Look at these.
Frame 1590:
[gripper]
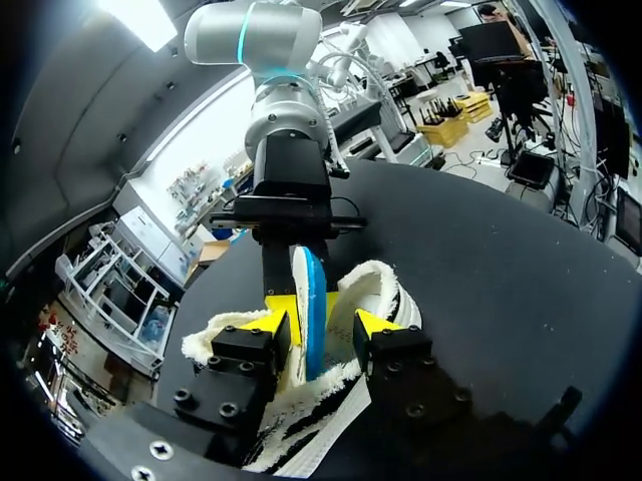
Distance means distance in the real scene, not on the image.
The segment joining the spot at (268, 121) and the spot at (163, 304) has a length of 359.4 centimetres.
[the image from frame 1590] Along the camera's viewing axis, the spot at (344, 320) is 14.9 centimetres out.
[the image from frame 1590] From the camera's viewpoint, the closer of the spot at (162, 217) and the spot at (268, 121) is the spot at (268, 121).
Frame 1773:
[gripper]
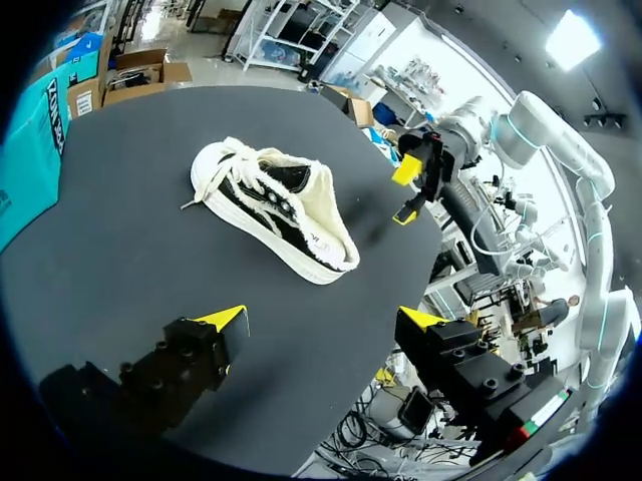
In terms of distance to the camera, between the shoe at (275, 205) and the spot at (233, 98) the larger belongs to the spot at (233, 98).
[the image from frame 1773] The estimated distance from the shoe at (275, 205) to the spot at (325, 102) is 63.8 centimetres.
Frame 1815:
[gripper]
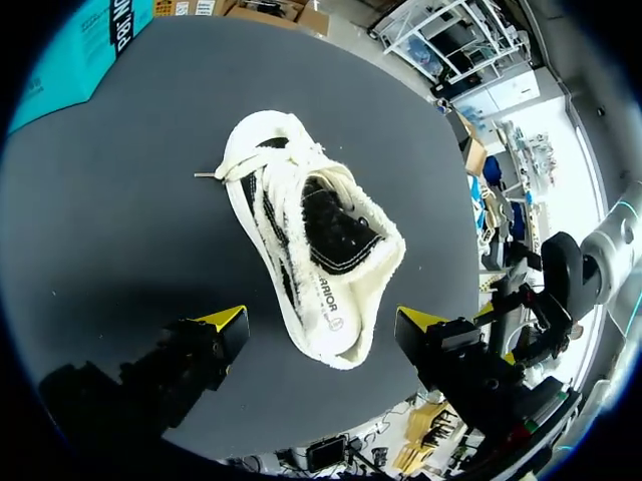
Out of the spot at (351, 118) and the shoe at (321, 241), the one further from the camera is the spot at (351, 118).
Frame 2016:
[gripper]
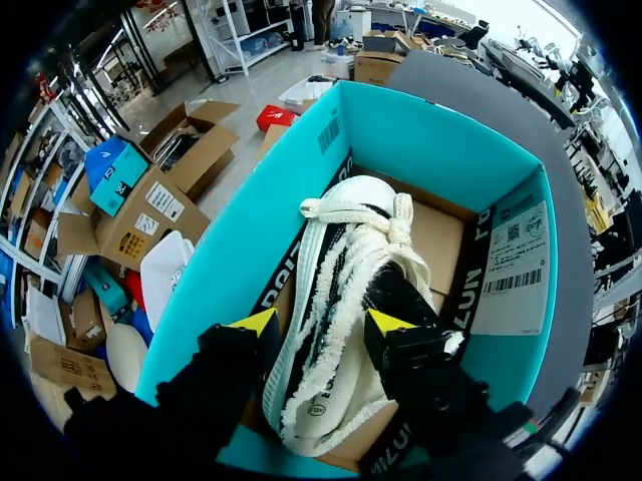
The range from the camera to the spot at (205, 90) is 210.2 centimetres.
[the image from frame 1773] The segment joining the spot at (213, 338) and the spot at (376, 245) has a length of 35.6 centimetres.
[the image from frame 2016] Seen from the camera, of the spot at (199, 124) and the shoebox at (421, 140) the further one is the spot at (199, 124).
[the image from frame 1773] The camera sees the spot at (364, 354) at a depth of 26.4 centimetres.
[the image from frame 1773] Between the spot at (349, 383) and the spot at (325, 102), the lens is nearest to the spot at (349, 383).
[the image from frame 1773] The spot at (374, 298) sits 32.6 centimetres from the camera.
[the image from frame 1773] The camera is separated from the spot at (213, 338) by 6.9 centimetres.
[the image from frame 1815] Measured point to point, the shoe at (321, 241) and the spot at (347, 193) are 4.8 centimetres apart.
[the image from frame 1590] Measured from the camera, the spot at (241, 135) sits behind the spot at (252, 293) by 361.7 centimetres.
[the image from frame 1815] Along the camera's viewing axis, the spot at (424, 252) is 32.7 centimetres out.
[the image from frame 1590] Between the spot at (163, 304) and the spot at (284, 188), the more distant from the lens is the spot at (163, 304).
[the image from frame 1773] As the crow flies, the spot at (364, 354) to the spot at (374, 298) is 9.5 centimetres.
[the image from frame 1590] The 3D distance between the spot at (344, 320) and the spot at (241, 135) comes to 471.2 centimetres.
